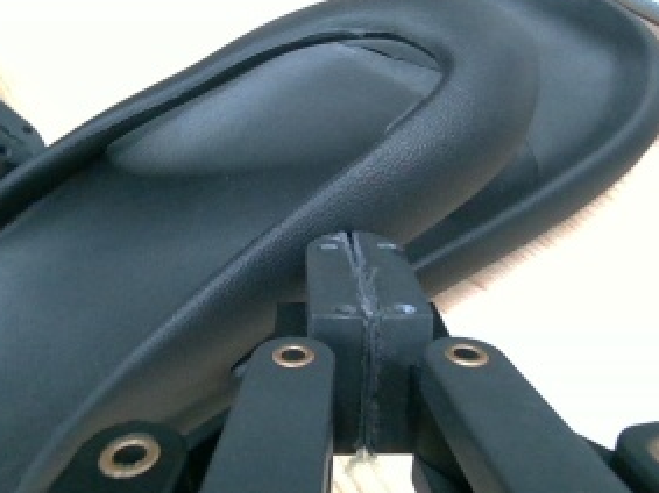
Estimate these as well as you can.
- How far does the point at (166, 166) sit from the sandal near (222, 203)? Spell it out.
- twenty-six millimetres
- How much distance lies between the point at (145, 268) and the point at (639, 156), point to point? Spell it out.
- one hundred forty-five millimetres
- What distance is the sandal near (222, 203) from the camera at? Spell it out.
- one hundred fifty-one millimetres
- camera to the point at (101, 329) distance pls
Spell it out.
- one hundred thirty-two millimetres
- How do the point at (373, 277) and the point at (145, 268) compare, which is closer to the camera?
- the point at (373, 277)
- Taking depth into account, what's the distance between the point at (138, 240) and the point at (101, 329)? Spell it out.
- twenty-nine millimetres
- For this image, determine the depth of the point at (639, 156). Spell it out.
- one hundred forty-nine millimetres
